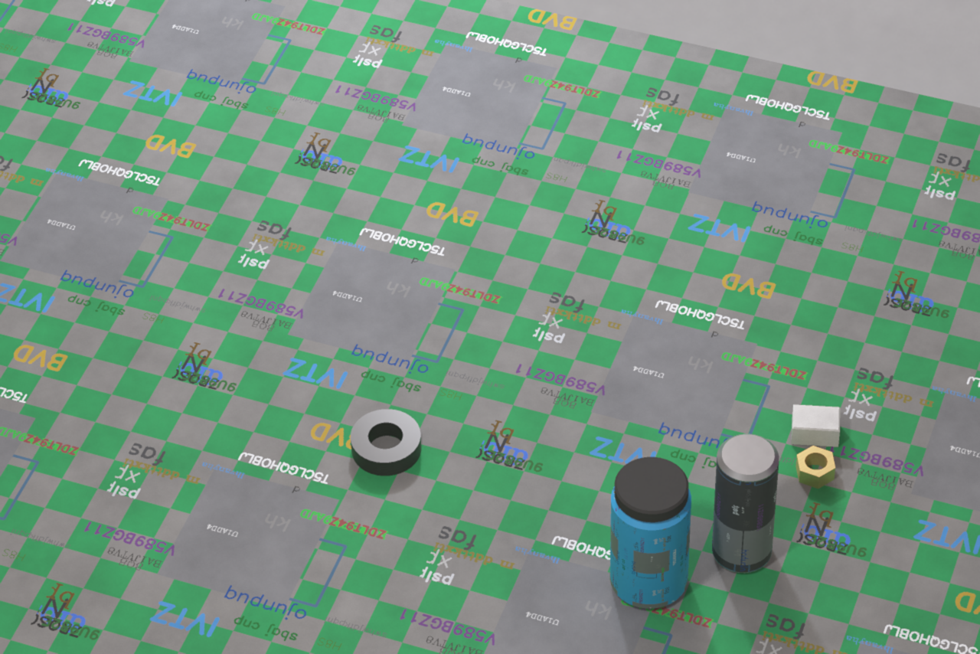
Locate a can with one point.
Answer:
[745, 502]

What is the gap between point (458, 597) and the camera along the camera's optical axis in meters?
2.601

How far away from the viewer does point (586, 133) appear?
2.994 metres

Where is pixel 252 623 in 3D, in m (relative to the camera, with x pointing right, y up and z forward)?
(-0.207, -0.258, 2.587)

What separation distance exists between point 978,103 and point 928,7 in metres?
0.204

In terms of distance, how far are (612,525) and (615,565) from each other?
0.149 feet

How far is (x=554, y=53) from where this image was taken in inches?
121.10

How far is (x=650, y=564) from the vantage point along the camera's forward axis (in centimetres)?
253.6

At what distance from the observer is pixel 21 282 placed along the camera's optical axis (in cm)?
287.0

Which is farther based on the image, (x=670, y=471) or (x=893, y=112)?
(x=893, y=112)

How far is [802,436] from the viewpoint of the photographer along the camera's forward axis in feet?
8.859

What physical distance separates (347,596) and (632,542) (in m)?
0.265

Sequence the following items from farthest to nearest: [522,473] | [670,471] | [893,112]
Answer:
[893,112], [522,473], [670,471]

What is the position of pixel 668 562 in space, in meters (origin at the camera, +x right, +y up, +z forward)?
(0.153, -0.201, 2.539)

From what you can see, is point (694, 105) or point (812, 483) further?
point (694, 105)

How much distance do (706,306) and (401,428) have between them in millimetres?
331

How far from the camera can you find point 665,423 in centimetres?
273.1

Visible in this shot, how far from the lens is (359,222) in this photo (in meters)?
2.916
